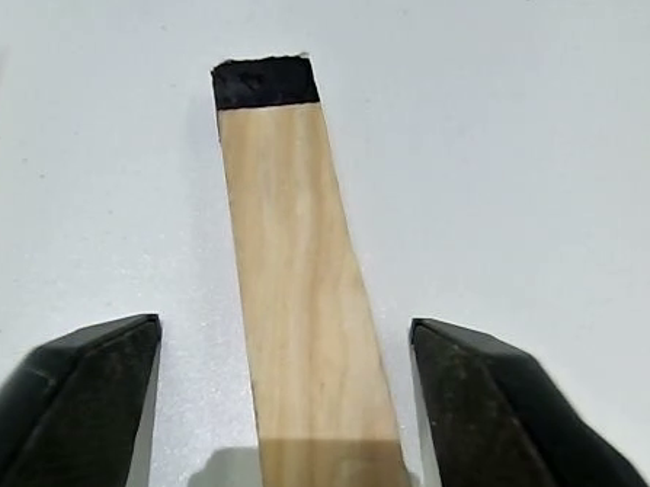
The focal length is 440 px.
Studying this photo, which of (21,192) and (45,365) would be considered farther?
(21,192)

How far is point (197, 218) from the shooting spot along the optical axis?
0.357 ft

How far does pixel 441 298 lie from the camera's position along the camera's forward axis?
10.4cm

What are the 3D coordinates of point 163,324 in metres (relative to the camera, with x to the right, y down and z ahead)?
(-0.038, 0.019, 0.099)

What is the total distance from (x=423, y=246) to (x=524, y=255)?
0.02m

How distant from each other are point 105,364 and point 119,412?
11 mm

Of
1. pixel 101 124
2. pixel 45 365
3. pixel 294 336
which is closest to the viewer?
pixel 45 365

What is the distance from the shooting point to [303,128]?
4.40 inches

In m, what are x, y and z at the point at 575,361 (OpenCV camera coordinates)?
(0.056, 0.026, 0.101)

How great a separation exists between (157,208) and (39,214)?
0.093 ft

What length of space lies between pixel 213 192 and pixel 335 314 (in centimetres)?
4.8

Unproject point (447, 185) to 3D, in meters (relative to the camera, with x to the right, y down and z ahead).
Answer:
(0.031, -0.014, 0.118)

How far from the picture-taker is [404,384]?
0.10 m

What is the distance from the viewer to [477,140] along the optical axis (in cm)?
12.5

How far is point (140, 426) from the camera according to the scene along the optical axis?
8.8 cm

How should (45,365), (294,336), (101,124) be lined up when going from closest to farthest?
(45,365) < (294,336) < (101,124)

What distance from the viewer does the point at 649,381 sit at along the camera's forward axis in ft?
0.33

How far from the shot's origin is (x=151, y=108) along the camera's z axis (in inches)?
4.75

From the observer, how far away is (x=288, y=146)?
10.9cm

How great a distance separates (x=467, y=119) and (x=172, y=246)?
8.5 centimetres

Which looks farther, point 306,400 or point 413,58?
point 413,58
